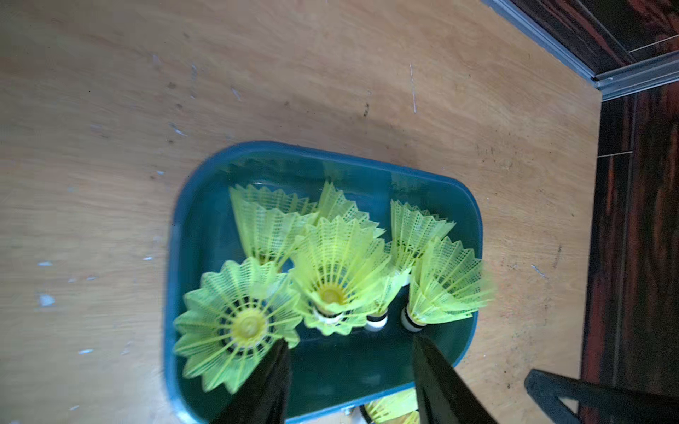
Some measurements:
gripper has to go left to reach the shuttlecock at <241, 314>? (Y/N) -> Y
Is the gripper going to be short of the shuttlecock at <241, 314> even after moving 9 centimeters in the direction it points? (Y/N) -> N
